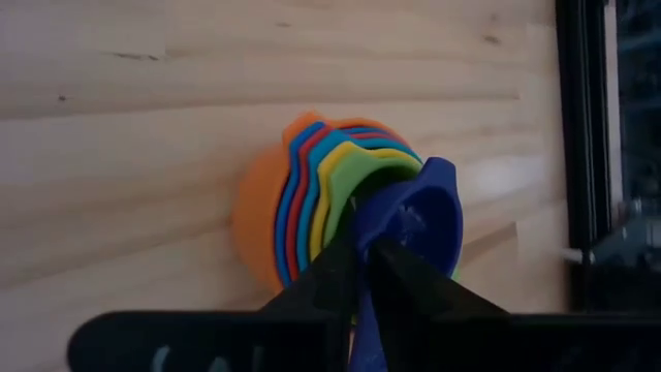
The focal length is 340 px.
If this photo were turned upside down, which would then appear lower in it: the black rail near (x=584, y=114) or the dark blue cup near (x=426, y=212)?
(A) the black rail (B) the dark blue cup
(A)
Someone told to hand over the right one of the black rail near (x=584, y=114) and the dark blue cup near (x=426, y=212), as seen in this photo, gives the black rail near (x=584, y=114). Was that wrong?
(A) no (B) yes
(A)
Would a camera move just long enough to touch the dark blue cup near (x=426, y=212) be too short to touch the black rail near (x=584, y=114)?
(A) no (B) yes
(B)
After rotating the image 180 degrees, would the dark blue cup near (x=426, y=212) be shown higher than the black rail near (x=584, y=114)?
(A) yes (B) no
(A)
If a laser pointer held at the black rail near (x=584, y=114) put its dot on the dark blue cup near (x=426, y=212), in which direction across the image was it shining, left or right?
(A) right (B) left
(B)
